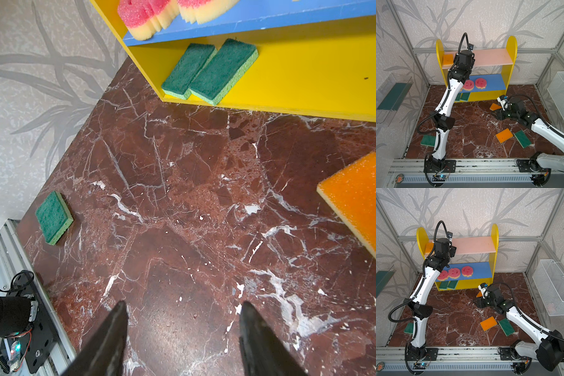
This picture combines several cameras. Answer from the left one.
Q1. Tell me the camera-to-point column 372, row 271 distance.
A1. Somewhere near 23.0 centimetres.

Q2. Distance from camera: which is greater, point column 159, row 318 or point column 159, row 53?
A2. It would be point column 159, row 53.

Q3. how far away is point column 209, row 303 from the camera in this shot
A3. 28.6 centimetres or so.

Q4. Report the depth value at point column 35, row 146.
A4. Roughly 60.3 centimetres.

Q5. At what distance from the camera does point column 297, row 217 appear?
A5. Looks like 27.9 centimetres.

